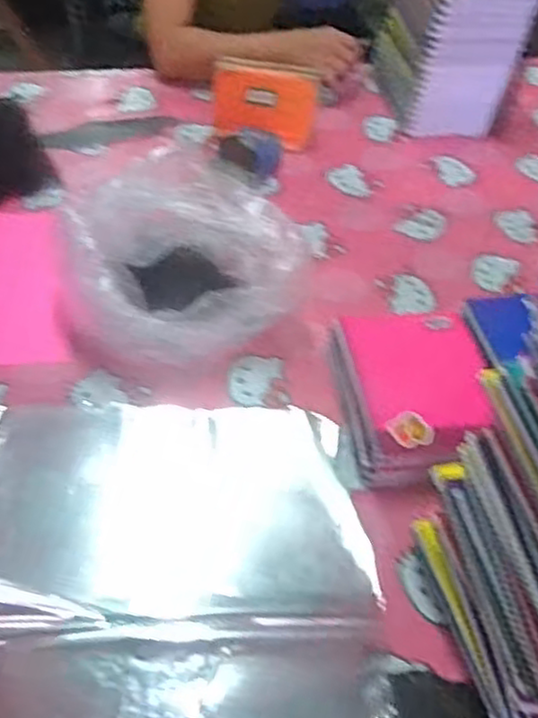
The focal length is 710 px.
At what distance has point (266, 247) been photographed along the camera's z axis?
82.9 centimetres

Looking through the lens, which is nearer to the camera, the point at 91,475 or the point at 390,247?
the point at 91,475

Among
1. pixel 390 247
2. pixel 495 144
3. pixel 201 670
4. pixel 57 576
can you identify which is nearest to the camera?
pixel 201 670

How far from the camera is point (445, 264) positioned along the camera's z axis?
3.384ft

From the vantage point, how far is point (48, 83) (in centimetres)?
128.3

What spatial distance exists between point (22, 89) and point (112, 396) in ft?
2.32

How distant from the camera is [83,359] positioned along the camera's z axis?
0.84m

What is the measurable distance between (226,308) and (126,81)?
0.67 metres

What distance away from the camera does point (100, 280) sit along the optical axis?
0.82 meters

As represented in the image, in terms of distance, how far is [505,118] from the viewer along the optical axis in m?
1.27

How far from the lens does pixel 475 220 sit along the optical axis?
110.1cm

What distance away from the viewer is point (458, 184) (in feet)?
3.78

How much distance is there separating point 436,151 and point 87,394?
0.74m

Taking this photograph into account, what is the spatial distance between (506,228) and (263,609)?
688mm

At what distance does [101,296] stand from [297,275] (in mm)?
229

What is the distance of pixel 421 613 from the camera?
677 mm

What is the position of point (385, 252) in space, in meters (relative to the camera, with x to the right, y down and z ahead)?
(0.167, -0.153, 1.042)

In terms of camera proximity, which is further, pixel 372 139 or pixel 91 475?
pixel 372 139

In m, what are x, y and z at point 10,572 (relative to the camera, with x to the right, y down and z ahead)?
(-0.253, 0.209, 0.678)

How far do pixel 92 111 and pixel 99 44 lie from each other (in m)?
1.29

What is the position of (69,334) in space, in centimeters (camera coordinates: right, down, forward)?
(-24.0, -2.8, 84.6)

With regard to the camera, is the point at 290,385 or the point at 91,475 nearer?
the point at 91,475

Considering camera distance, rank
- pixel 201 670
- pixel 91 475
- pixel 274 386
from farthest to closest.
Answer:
pixel 274 386
pixel 91 475
pixel 201 670
